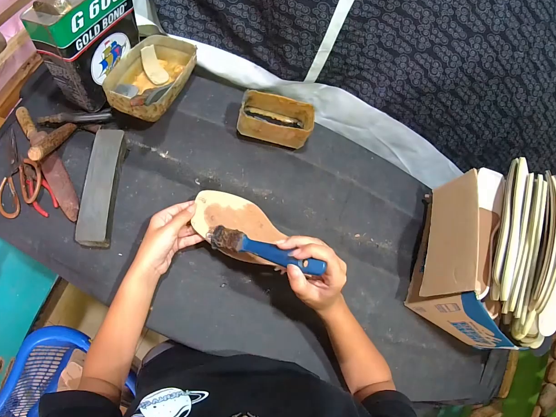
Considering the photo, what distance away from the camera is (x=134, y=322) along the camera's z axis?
0.318 m

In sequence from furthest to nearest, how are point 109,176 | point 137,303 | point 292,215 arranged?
point 292,215 > point 109,176 > point 137,303

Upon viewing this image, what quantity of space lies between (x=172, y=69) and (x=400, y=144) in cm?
67.0

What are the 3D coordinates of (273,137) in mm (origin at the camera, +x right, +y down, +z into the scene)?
(-5, -122, 472)

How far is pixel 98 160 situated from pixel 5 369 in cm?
66.7

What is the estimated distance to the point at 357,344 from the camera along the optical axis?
0.352m

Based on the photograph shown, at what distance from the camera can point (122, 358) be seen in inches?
11.60

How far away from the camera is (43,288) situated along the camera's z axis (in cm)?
49.8

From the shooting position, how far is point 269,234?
1.330 ft

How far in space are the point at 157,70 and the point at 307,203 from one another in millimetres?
395

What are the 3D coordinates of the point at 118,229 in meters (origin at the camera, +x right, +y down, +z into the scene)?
(-0.246, 0.032, 0.384)

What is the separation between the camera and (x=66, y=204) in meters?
0.353

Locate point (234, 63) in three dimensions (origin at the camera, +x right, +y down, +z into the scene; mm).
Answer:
(-95, -372, 644)

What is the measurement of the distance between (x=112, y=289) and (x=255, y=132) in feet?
1.138

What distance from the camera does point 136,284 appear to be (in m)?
0.317

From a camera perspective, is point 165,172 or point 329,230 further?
point 329,230

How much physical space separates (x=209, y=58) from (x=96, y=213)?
20.26 inches

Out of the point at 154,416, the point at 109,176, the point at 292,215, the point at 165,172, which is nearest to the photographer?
the point at 154,416

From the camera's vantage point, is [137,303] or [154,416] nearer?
[154,416]

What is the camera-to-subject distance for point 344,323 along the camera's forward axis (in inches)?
13.63

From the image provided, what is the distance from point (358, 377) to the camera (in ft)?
1.159

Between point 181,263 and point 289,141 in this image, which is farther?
point 289,141

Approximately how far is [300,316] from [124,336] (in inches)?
10.47
